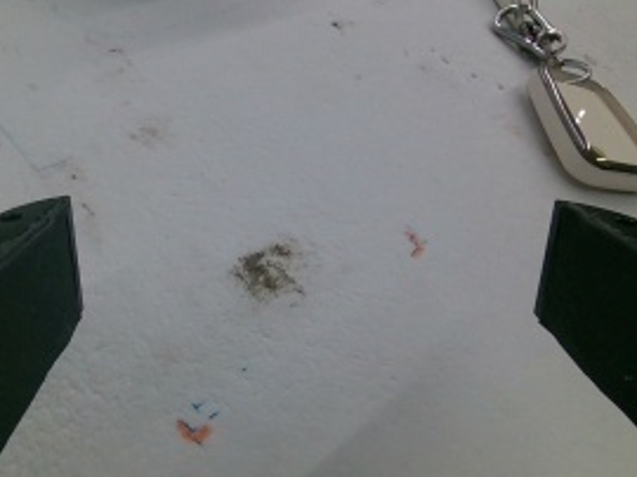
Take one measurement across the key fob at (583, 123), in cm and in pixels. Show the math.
Actual size ~ 7.1 cm
Edge pixels: (539, 66), (634, 189)
Apparent size = sqrt((634 - 539)**2 + (189 - 66)**2) = 155 px
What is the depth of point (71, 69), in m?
0.22
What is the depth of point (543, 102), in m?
0.23
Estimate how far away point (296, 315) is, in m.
0.16
